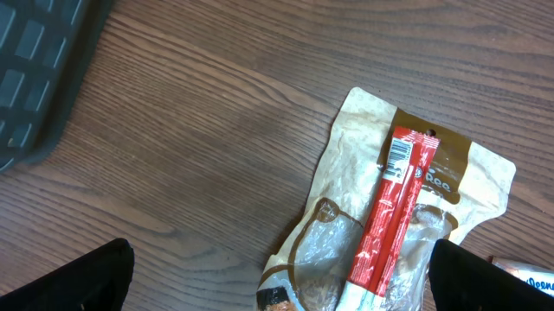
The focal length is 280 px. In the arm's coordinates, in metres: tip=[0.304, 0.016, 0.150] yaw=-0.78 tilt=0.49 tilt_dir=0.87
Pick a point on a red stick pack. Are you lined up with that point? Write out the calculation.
Red stick pack: pixel (414, 146)
Going straight down, the gripper lands at: (284, 199)
Error right in the image ≈ 0.100 m
Error up in the image ≈ 0.047 m
Image right, in the arm's axes = (cos(yaw), sin(yaw)) = (cos(-0.78), sin(-0.78)) = (0.711, -0.703)
Image up, in the arm's axes = (-sin(yaw), cos(yaw)) = (0.703, 0.711)
Move = error right · image right + error up · image up = 0.100 · (0.711, -0.703) + 0.047 · (0.703, 0.711) = (0.104, -0.037) m
Target = tip + move = (0.304, 0.016) + (0.104, -0.037) = (0.408, -0.021) m
Length of the move = √(0.104² + (-0.037)²) = 0.110 m
Lined up (within 0.02 m)? 0.110 ≥ 0.02, so no
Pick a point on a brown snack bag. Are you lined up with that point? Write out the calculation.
Brown snack bag: pixel (462, 199)
Going straight down, the gripper lands at: (284, 199)
Error right in the image ≈ 0.144 m
Error up in the image ≈ 0.006 m
Image right, in the arm's axes = (cos(yaw), sin(yaw)) = (cos(-0.78), sin(-0.78)) = (0.711, -0.703)
Image up, in the arm's axes = (-sin(yaw), cos(yaw)) = (0.703, 0.711)
Move = error right · image right + error up · image up = 0.144 · (0.711, -0.703) + 0.006 · (0.703, 0.711) = (0.107, -0.097) m
Target = tip + move = (0.304, 0.016) + (0.107, -0.097) = (0.411, -0.081) m
Length of the move = √(0.107² + (-0.097)²) = 0.144 m
Lined up (within 0.02 m)? 0.144 ≥ 0.02, so no
